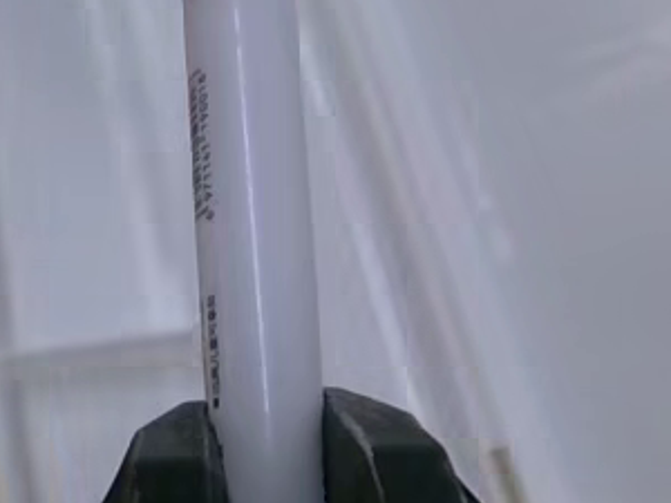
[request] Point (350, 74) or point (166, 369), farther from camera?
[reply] point (350, 74)
